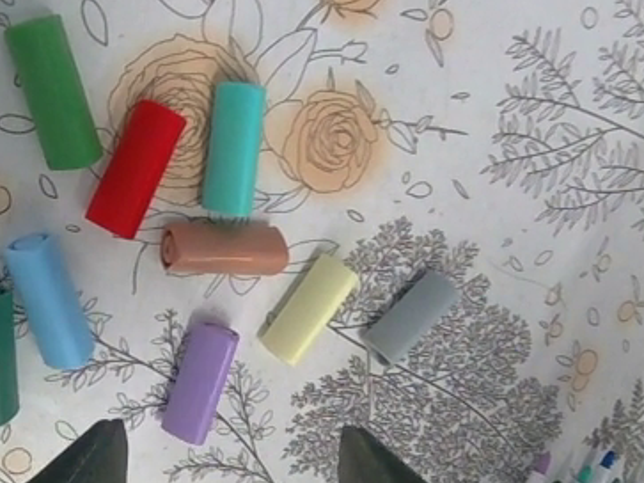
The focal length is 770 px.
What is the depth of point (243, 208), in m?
0.183
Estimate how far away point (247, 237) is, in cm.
19.0
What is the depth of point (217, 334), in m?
0.193
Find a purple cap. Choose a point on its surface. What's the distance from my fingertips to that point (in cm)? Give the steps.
Where the fingertips would meet: pixel (237, 442), depth ≈ 14.9 cm
Purple cap: pixel (210, 345), depth ≈ 19.3 cm
Ahead = object depth − fingertip depth = 19.3 − 14.9 = 4.4 cm
Right of the fingertips ≈ -0.8 cm
Down from the fingertips ≈ -1.9 cm
Straight-line distance = √(ahead² + right² + down²) = √(4.4² + (-0.8)² + (-1.9)²) = 4.9 cm
